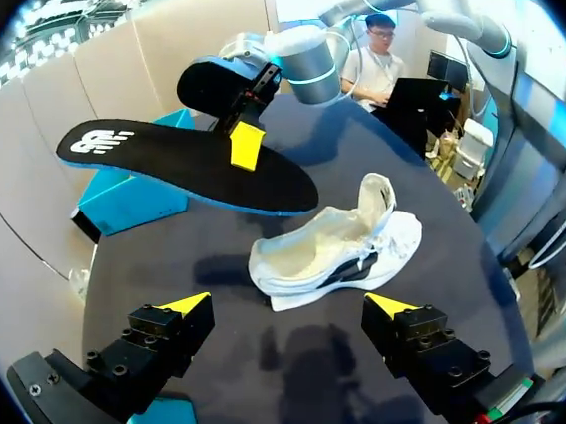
Depth-wise, of point 297,270 and the insole at 186,164, the nearer is the insole at 186,164.
Depth-wise, of point 345,165 and point 377,78, the nearer is point 345,165.
Depth-wise, of point 372,175 and point 443,87, the nearer is point 372,175.
Depth-wise, of point 392,156 and point 226,175, the nearer is point 226,175.
Measured point to point, point 345,165 and point 372,175 are 11 inches apart.
